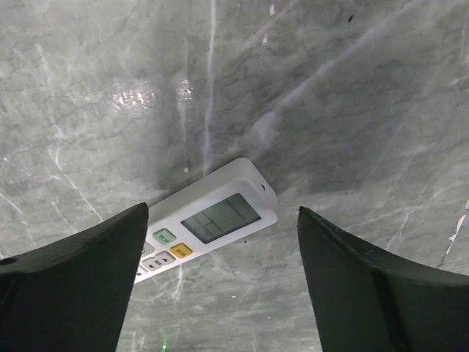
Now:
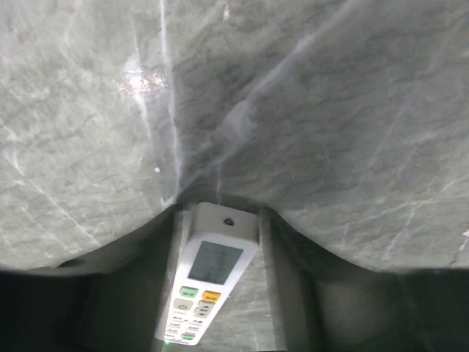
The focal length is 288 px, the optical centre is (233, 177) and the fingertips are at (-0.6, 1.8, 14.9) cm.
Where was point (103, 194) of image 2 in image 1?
[132, 191]
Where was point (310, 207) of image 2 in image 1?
[318, 208]
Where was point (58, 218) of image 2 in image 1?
[85, 213]
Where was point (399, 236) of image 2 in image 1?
[393, 239]
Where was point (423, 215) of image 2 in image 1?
[415, 220]
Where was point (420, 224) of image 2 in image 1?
[412, 228]
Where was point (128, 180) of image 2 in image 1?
[158, 179]
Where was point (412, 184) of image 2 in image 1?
[406, 191]
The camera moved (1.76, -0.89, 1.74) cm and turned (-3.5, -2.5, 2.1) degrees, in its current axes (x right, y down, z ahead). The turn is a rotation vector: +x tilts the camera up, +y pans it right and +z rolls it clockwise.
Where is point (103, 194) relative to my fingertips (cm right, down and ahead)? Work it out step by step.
Same point in image 1: (132, 191)
Lens distortion: small
With the camera's turn undone = (132, 191) rotated by (3.5, 2.5, -2.1) degrees = (146, 177)
Disparity in x = 146 - 103 = 43 px
Pixels from centre = 146 - 233 = -87 px
Depth = (focal length * move right - pixels from centre * move ahead) / disparity = (288 * 1.76 - (-87) * 1.74) / 43 = (506.88 - (-151.38)) / 43 = 658.26 / 43 = 15.3 cm
Right of the camera = (x - centre x) * depth / focal length = (103 - 233) * 15.3 / 288 = -6.9 cm
Down from the camera = (y - centre y) * depth / focal length = (194 - 177) * 15.3 / 288 = 0.9 cm
Offset = (right, down, depth) - fingertips = (-6.9, 0.9, 15.3) - (-0.6, 1.8, 14.9) = (-6.3, -0.9, 0.4) cm
Would the fingertips close on that exact spot? no
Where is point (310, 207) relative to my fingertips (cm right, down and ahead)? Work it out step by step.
Same point in image 1: (318, 208)
Lens distortion: small
With the camera's turn undone = (318, 208) rotated by (3.5, 2.5, -2.1) degrees = (332, 187)
Disparity in x = 332 - 310 = 22 px
Pixels from centre = 332 - 233 = 99 px
Depth = (focal length * move right - pixels from centre * move ahead) / disparity = (288 * 1.76 - 99 * 1.74) / 22 = (506.88 - 172.26) / 22 = 334.62 / 22 = 15.2 cm
Right of the camera = (x - centre x) * depth / focal length = (310 - 233) * 15.2 / 288 = 4.1 cm
Down from the camera = (y - centre y) * depth / focal length = (207 - 177) * 15.2 / 288 = 1.6 cm
Offset = (right, down, depth) - fingertips = (4.1, 1.6, 15.2) - (-0.6, 1.8, 14.9) = (4.7, -0.2, 0.3) cm
Would the fingertips close on that exact spot? maybe
